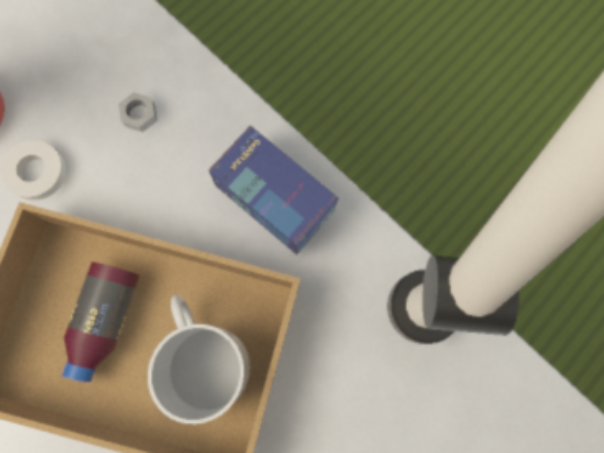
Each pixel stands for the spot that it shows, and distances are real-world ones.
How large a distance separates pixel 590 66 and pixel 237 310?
1.387 m

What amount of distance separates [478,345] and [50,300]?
478 millimetres

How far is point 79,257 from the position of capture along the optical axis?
739 mm

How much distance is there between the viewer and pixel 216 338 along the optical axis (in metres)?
0.723

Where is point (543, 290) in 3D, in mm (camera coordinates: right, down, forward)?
(596, 157, 1577)

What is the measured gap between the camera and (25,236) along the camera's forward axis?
701mm

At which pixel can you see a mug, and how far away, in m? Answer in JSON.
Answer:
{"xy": [196, 369], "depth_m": 0.717}

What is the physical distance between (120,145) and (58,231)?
119mm

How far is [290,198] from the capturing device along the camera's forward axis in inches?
26.88

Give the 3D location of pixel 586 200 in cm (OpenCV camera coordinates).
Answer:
(14.3, -1.3, 31.6)

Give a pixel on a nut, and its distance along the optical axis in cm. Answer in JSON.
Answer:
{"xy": [135, 102], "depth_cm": 76.4}

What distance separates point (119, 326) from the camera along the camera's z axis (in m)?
0.694

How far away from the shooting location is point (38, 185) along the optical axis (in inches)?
28.97

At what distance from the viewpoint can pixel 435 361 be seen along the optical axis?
0.730 m

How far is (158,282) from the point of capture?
2.414ft

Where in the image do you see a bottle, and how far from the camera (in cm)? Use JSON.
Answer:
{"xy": [97, 318], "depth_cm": 67.6}
